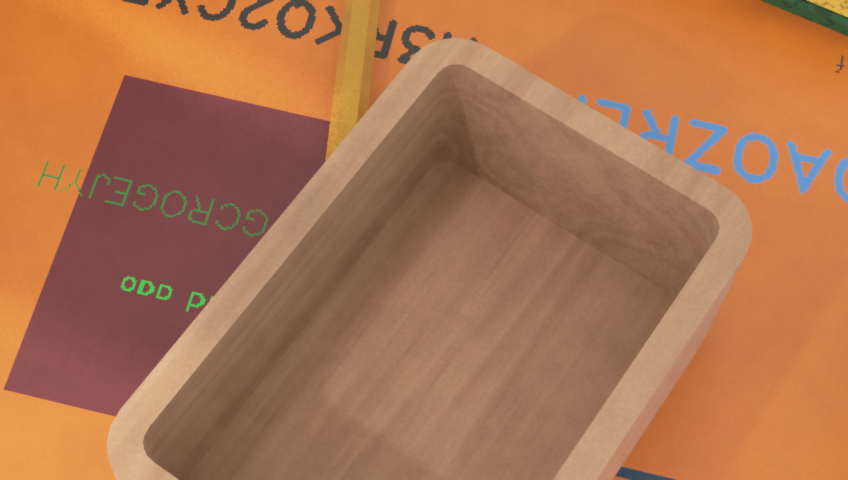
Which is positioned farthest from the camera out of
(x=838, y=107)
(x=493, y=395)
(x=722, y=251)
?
(x=838, y=107)

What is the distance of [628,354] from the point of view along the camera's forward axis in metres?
0.36

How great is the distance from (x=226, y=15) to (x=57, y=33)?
0.04 metres

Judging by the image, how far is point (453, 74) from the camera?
34.7cm

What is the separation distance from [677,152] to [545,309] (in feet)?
0.18

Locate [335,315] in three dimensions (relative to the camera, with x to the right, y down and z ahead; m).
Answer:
(-0.020, 0.017, 0.362)

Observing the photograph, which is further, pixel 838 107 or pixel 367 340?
pixel 838 107

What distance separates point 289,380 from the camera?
0.35 metres

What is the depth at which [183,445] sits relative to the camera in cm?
33.0

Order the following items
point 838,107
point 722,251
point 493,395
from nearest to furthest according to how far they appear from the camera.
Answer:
point 722,251, point 493,395, point 838,107

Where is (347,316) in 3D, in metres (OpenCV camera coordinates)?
(-0.017, 0.017, 0.362)

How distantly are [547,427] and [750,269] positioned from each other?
0.209 feet

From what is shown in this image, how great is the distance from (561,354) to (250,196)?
0.269ft

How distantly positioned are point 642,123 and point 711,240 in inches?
2.49

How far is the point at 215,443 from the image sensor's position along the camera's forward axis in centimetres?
34.7

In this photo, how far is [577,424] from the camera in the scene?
0.35 metres

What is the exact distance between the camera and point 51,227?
373 mm

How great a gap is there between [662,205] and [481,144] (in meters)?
0.05

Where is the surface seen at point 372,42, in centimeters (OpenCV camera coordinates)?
(-1.3, -4.8, 39.2)

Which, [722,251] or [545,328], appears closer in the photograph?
[722,251]

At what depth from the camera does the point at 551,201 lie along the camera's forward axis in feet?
1.21

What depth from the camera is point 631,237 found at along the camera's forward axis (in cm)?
35.8

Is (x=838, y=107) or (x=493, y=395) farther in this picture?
(x=838, y=107)
